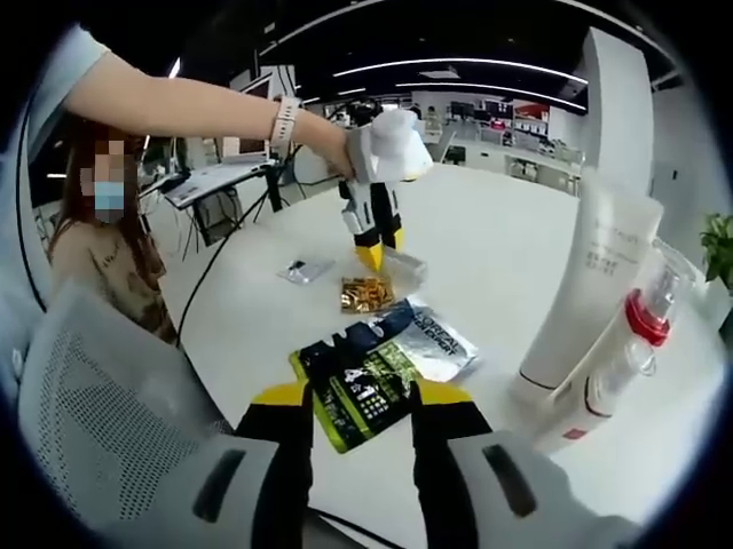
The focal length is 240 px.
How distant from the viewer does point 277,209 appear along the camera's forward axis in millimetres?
738

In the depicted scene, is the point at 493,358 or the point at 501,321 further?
the point at 501,321

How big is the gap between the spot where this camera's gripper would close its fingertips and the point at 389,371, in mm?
79

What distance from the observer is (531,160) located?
1.772 metres

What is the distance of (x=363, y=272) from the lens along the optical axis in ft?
1.094

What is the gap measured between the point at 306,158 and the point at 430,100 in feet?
10.337

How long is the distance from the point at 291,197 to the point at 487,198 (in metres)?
2.960

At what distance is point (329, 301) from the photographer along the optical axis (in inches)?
11.42

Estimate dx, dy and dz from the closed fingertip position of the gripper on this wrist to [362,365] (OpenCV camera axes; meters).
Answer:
(-0.012, 0.027, 0.080)

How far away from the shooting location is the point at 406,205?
54.8cm

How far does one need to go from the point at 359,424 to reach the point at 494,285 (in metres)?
0.241

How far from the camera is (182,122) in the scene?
5.81 inches

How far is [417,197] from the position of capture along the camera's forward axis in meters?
0.594

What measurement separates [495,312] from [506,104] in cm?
512.0

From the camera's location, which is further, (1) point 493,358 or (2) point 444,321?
(2) point 444,321

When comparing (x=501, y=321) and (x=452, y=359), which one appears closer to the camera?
(x=452, y=359)

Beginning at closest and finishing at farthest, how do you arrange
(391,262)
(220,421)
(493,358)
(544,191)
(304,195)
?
(220,421) → (493,358) → (391,262) → (544,191) → (304,195)

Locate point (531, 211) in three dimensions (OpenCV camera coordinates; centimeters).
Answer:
(44.8, -16.9, 51.3)

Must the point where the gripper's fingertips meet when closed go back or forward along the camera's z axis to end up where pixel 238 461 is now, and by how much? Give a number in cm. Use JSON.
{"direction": "back", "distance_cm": 8.4}

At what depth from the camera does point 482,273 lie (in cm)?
31.1

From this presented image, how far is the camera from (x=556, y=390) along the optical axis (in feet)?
0.502

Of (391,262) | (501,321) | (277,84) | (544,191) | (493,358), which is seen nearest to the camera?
(493,358)

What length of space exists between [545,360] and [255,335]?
0.279m

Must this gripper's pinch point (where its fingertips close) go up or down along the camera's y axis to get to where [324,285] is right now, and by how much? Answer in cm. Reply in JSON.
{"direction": "up", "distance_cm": 4.1}

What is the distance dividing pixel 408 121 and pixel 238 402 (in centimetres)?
30.0

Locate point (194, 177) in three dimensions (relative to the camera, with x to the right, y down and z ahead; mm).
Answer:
(-516, -295, 560)

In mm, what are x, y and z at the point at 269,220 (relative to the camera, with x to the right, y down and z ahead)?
(-223, -129, 535)
